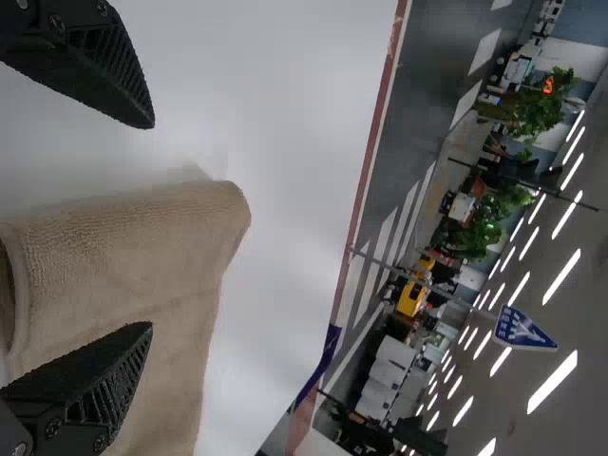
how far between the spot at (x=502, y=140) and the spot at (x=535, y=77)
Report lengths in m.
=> 1.48 m.
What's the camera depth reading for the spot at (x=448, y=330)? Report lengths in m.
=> 9.59 m.
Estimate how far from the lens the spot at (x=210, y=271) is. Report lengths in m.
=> 0.35 m.
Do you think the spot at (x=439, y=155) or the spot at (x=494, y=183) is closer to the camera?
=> The spot at (x=439, y=155).
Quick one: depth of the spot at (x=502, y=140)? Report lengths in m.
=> 8.96 m.
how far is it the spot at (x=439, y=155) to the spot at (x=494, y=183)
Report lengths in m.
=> 4.29 m.
